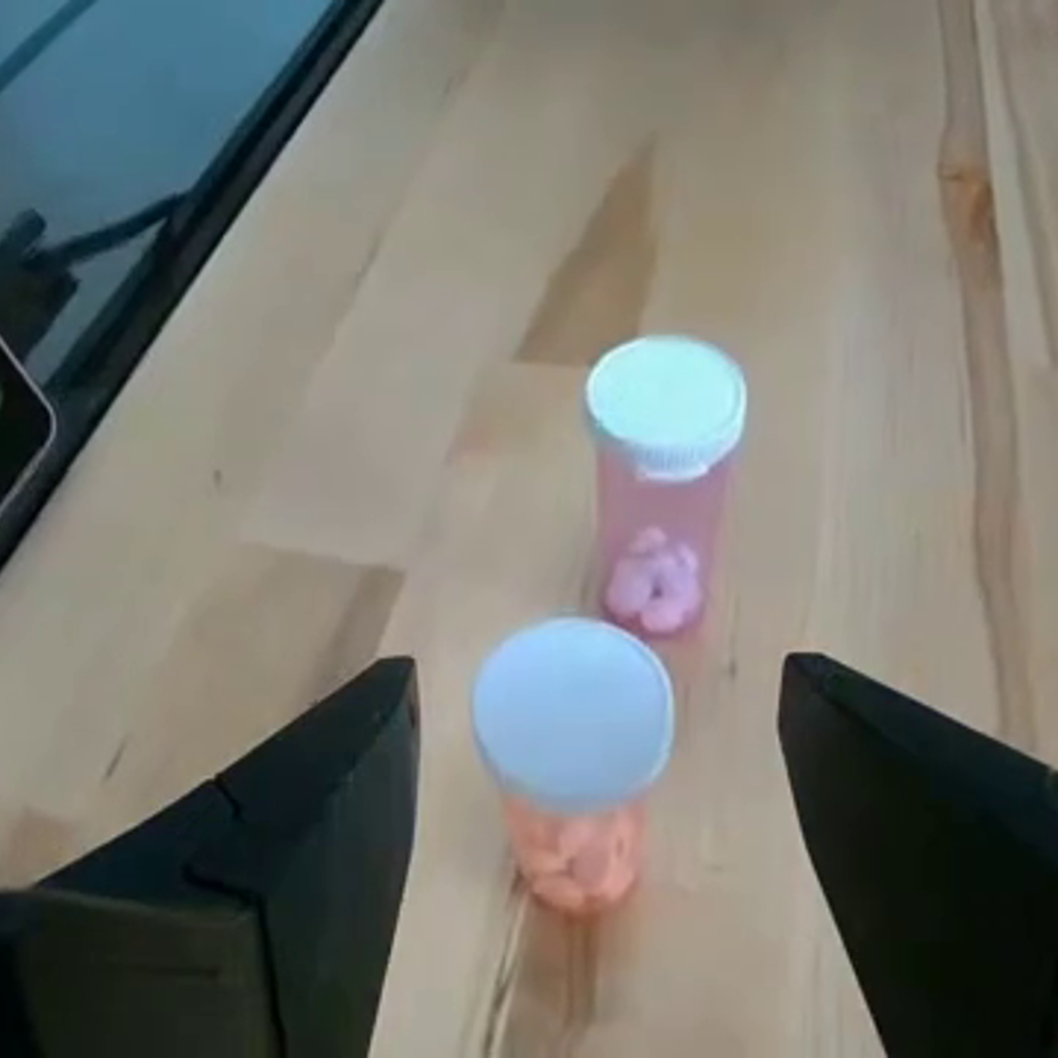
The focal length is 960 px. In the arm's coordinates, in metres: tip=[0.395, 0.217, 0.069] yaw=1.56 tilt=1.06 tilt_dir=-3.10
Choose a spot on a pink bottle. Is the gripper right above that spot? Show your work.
Pink bottle: at (665, 392)
Going straight down, the gripper lands at: (617, 748)
Offset right in the image: about 0.011 m
Offset up in the image: about 0.060 m
Image right, in the arm's axes = (cos(yaw), sin(yaw)) = (cos(1.56), sin(1.56)) = (0.011, 1.000)
Image up, in the arm's axes = (-sin(yaw), cos(yaw)) = (-1.000, 0.011)
Move = offset right * image right + offset up * image up = 0.011 * (0.011, 1.000) + 0.060 * (-1.000, 0.011) = (-0.060, 0.012) m
Target = tip + move = (0.395, 0.217) + (-0.060, 0.012) = (0.335, 0.229) m
Length of the move = sqrt((-0.060)^2 + 0.012^2) = 0.061 m
Lined up (within 0.02 m)? 0.061 >= 0.02, so no
